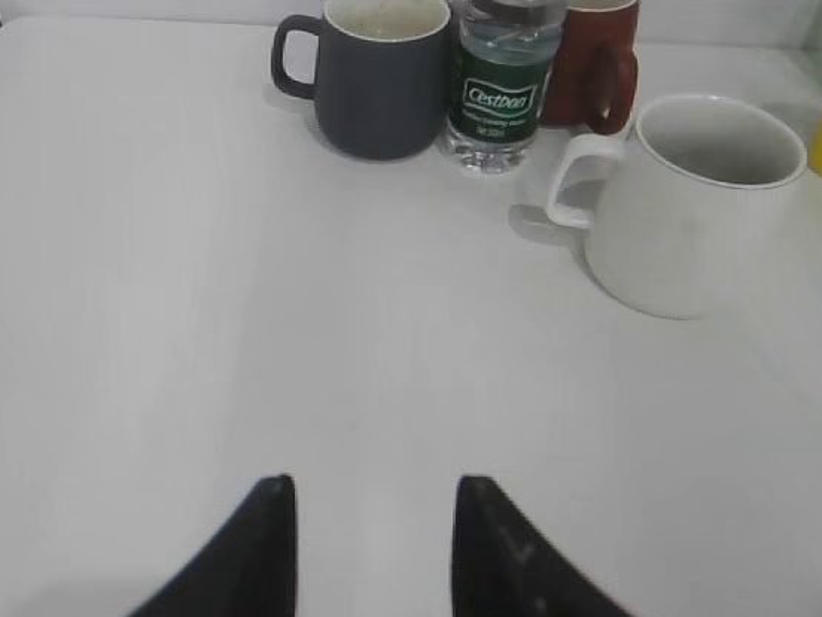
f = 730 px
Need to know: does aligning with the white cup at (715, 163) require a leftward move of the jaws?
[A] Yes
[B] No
[B]
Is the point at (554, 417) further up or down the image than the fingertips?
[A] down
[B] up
[B]
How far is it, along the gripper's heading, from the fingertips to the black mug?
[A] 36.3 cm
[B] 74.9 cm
[A]
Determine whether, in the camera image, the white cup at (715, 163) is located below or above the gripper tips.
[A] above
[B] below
[A]
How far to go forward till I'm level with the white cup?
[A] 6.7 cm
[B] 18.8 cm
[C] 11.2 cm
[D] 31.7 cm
[D]
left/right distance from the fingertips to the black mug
Right 1.0 cm
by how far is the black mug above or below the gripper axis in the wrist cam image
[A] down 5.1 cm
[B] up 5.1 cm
[B]
